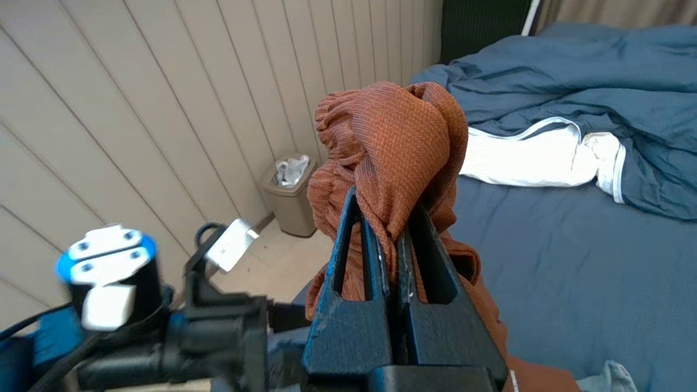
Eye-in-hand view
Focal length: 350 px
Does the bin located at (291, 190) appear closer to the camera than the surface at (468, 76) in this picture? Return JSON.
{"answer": false}
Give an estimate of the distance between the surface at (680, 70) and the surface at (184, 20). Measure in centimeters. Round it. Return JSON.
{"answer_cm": 126}
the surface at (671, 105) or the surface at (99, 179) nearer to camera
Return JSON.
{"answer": "surface at (671, 105)"}
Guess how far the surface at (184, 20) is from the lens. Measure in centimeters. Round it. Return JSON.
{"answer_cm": 98}
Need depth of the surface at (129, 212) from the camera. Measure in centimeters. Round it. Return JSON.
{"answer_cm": 111}
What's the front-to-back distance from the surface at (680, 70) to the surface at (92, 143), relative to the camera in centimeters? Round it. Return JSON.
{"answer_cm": 16}
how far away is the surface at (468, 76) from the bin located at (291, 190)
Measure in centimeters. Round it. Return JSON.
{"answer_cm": 76}
